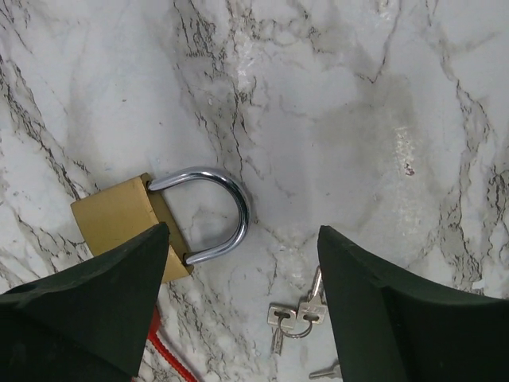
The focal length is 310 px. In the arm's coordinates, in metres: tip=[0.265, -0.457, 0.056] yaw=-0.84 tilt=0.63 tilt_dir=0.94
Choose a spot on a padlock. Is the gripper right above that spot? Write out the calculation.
Padlock: at (110, 216)
Where the gripper would land: (255, 210)
Gap right in the picture: about -0.082 m
Gap up in the picture: about -0.002 m
Picture right, in the arm's axes = (cos(yaw), sin(yaw)) = (cos(-0.84), sin(-0.84)) = (0.667, -0.745)
Picture up, in the arm's axes = (-sin(yaw), cos(yaw)) = (0.745, 0.667)
Move = gap right * picture right + gap up * picture up = -0.082 * (0.667, -0.745) + (-0.002) * (0.745, 0.667) = (-0.056, 0.060) m
Goal = tip + move = (0.265, -0.457) + (-0.056, 0.060) = (0.209, -0.397) m
Distance to move = sqrt((-0.056)^2 + 0.060^2) = 0.082 m
Lined up (within 0.02 m)? 0.082 >= 0.02, so no
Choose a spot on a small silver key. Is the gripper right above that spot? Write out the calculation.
Small silver key: at (278, 310)
Where the gripper would land: (255, 210)
Gap right in the picture: about 0.015 m
Gap up in the picture: about -0.069 m
Picture right, in the arm's axes = (cos(yaw), sin(yaw)) = (cos(-0.84), sin(-0.84)) = (0.667, -0.745)
Picture up, in the arm's axes = (-sin(yaw), cos(yaw)) = (0.745, 0.667)
Move = gap right * picture right + gap up * picture up = 0.015 * (0.667, -0.745) + (-0.069) * (0.745, 0.667) = (-0.041, -0.057) m
Goal = tip + move = (0.265, -0.457) + (-0.041, -0.057) = (0.224, -0.514) m
Distance to move = sqrt((-0.041)^2 + (-0.057)^2) = 0.070 m
Lined up (within 0.02 m)? 0.070 >= 0.02, so no
